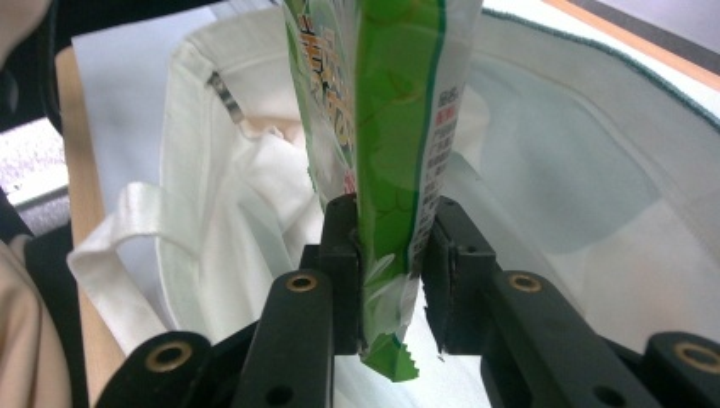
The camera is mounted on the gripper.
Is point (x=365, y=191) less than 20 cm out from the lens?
Yes
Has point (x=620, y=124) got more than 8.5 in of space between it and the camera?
No
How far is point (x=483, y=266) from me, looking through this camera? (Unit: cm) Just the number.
7.3
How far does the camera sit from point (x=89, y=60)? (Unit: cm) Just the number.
39.5
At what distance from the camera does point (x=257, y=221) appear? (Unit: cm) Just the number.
20.7
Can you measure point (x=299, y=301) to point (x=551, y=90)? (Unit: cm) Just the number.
15.9
